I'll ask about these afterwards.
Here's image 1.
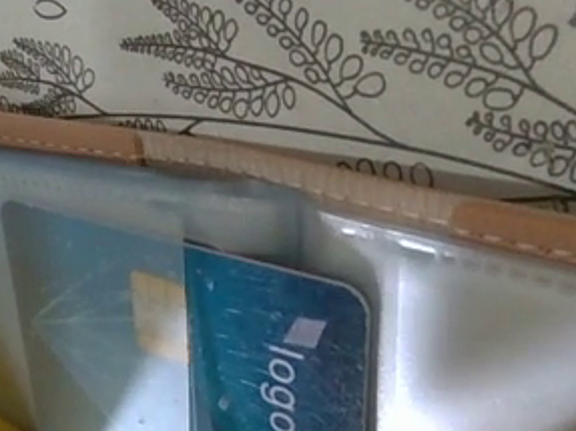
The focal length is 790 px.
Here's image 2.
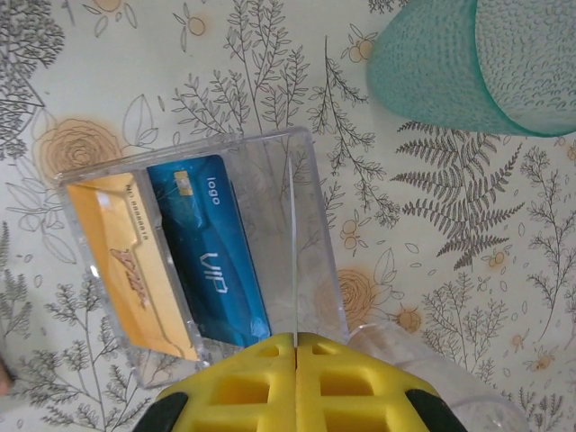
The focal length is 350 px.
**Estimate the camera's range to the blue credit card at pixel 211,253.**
0.159m

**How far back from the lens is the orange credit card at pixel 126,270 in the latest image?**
0.169m

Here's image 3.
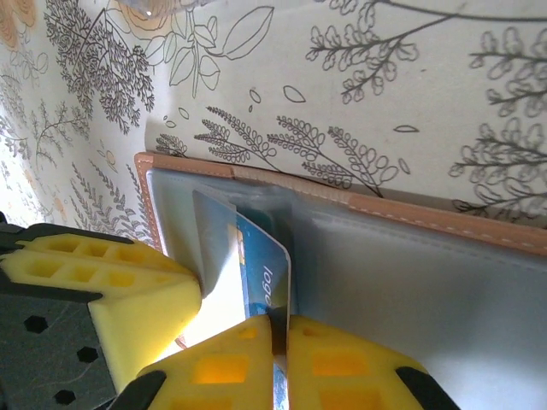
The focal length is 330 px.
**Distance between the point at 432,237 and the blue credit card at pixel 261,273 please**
0.046m

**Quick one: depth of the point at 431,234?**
0.072m

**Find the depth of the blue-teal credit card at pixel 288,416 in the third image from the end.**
0.091m

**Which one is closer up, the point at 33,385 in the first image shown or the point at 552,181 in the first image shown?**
the point at 552,181 in the first image shown

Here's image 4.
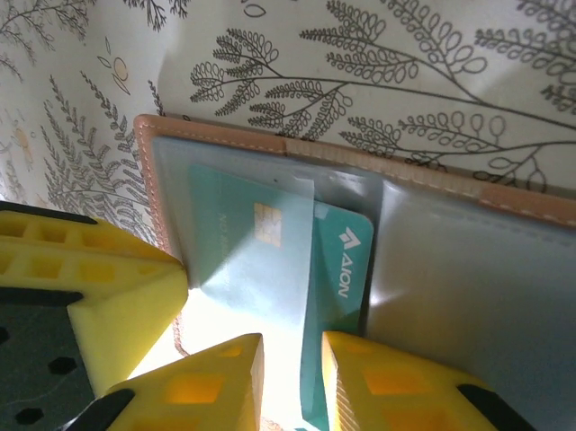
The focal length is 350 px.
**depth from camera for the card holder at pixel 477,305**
0.066m

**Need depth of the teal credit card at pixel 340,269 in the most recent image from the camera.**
0.081m

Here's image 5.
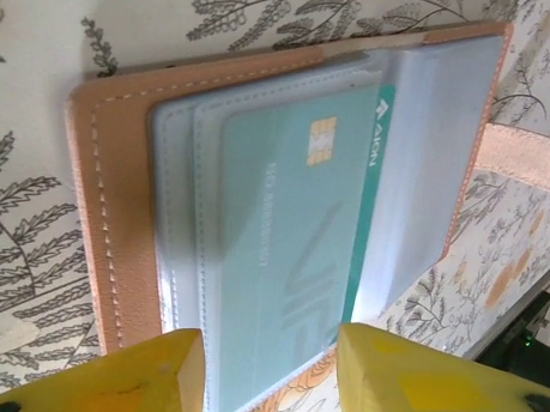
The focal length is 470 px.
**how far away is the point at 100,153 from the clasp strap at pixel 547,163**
0.169m

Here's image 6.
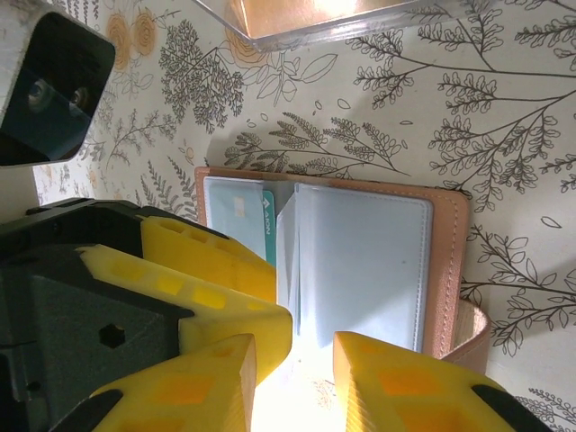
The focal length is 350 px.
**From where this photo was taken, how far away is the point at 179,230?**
0.146m

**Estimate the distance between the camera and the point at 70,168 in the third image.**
0.210m

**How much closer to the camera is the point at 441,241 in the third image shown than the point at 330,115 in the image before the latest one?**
0.034m

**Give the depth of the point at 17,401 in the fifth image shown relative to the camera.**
0.066m

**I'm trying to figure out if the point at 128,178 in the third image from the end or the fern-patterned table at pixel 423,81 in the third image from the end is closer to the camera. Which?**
the fern-patterned table at pixel 423,81 in the third image from the end

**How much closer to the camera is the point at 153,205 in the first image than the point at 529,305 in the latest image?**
0.023m

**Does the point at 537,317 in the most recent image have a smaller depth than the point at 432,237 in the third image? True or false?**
false

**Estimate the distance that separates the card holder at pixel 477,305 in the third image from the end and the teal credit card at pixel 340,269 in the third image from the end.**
0.029m

